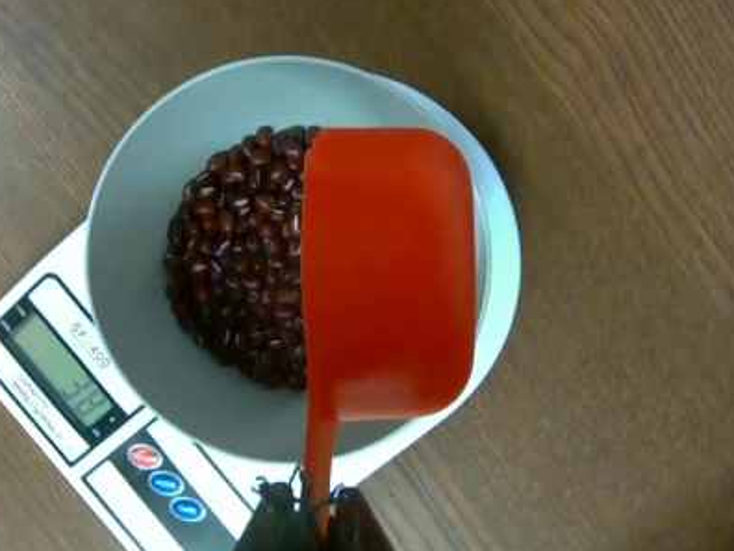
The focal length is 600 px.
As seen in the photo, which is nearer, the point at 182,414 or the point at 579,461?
the point at 182,414

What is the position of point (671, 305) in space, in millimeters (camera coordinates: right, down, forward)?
(129, 13, 263)

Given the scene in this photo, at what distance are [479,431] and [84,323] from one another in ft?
0.57

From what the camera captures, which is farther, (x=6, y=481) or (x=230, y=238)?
(x=6, y=481)

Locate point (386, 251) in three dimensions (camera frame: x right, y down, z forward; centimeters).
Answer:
(0.3, -0.3, 9.0)

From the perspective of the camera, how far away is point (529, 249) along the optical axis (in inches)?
10.26

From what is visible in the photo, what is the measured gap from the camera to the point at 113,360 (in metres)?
0.18

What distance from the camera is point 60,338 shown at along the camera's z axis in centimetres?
24.3

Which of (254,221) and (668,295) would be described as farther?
(668,295)

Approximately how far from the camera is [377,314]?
89mm

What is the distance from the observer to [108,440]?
0.813 feet

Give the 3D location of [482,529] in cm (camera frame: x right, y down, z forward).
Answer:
(5.1, 11.4, 26.9)

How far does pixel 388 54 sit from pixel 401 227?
18.6 cm

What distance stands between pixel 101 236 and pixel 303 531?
0.439ft

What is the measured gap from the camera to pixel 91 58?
0.26 metres

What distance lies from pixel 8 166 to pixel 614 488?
304 mm

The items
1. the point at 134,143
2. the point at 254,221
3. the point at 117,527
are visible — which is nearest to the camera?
the point at 134,143

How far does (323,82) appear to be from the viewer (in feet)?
0.60

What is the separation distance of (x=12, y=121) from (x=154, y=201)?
11.1 centimetres

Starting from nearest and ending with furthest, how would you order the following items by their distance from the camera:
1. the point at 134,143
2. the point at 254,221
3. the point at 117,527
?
1. the point at 134,143
2. the point at 254,221
3. the point at 117,527

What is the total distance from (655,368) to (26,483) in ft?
0.95

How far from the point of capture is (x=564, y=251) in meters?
0.26

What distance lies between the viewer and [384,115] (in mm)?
188
